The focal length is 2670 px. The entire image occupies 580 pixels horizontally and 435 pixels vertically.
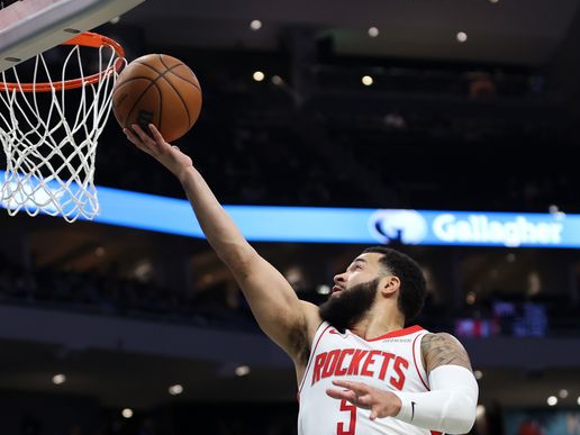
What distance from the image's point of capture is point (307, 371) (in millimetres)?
8570

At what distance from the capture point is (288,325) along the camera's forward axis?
8.70 m

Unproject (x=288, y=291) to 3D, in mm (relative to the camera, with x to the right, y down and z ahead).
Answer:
(-5, 242, 8681)

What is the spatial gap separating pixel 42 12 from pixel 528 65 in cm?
6577

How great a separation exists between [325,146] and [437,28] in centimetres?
738

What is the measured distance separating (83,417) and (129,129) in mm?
50247

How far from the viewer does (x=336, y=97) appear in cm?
6859

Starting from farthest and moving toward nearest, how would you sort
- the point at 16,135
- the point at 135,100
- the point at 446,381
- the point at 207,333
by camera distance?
the point at 207,333, the point at 16,135, the point at 135,100, the point at 446,381

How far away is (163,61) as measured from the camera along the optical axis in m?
10.4

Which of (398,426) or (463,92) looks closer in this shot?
(398,426)

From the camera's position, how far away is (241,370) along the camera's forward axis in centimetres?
5380

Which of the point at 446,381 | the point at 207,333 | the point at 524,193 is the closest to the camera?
the point at 446,381

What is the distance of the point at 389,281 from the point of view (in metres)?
8.70

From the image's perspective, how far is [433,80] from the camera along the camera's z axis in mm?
69191

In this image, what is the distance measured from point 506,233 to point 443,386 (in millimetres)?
52528

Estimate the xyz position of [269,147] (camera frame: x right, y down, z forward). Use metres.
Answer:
(-0.49, -1.66, 63.39)

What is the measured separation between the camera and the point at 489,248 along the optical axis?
6288 cm

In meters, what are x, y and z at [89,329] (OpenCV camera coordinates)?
(-3.62, 2.03, 48.00)

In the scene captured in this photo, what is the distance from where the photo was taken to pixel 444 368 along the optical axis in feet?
25.8

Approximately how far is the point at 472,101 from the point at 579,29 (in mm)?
3824

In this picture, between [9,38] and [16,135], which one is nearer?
[9,38]

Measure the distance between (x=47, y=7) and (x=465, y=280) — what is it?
2360 inches
